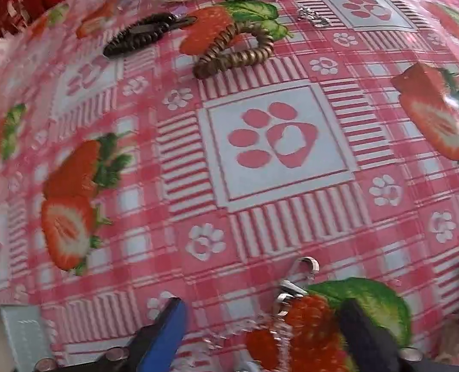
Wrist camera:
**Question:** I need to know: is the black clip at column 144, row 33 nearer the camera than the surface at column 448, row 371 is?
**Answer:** no

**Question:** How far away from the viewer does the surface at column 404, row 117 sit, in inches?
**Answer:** 5.3

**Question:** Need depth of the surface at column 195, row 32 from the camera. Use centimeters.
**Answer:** 18.7

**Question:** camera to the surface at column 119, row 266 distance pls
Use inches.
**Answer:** 5.2

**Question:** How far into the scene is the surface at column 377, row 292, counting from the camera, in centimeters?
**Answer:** 10.5

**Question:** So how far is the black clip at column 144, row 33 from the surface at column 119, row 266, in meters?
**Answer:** 0.181

